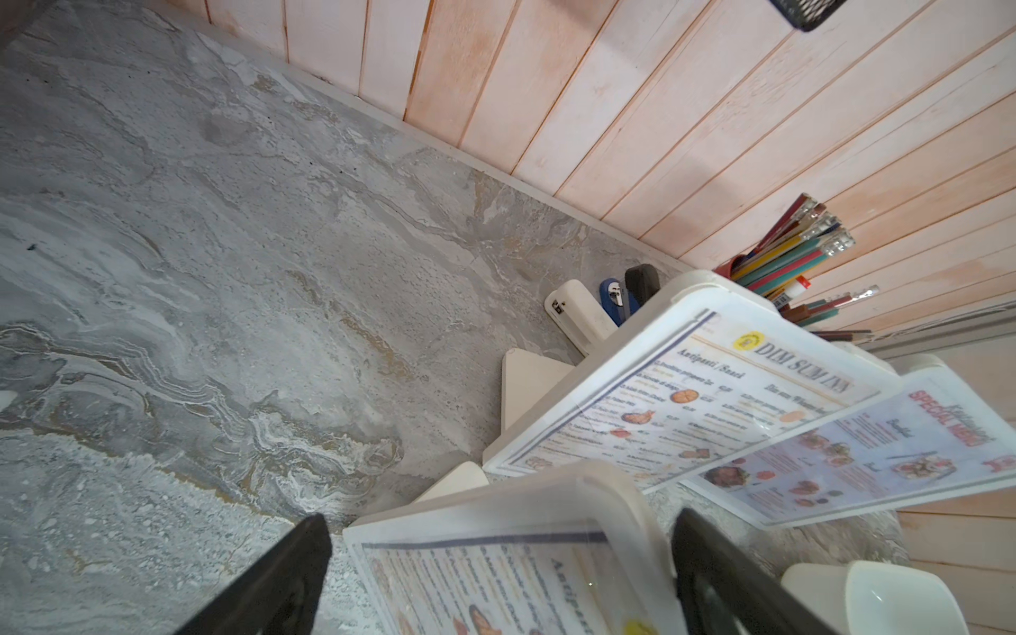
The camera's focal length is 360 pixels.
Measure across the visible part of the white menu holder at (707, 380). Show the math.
Real size: about 21.0 cm
Edges: (483, 455), (802, 329)
Size in the image = sqrt((802 - 483)^2 + (455 - 329)^2) = 343 px
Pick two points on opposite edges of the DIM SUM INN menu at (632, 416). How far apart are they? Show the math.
Real size: about 22.2 cm
Edges: (495, 472), (821, 340)
Size in the image = sqrt((821 - 495)^2 + (472 - 340)^2) = 352 px
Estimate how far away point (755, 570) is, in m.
0.070
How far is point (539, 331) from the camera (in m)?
0.359
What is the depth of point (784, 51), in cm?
29.9
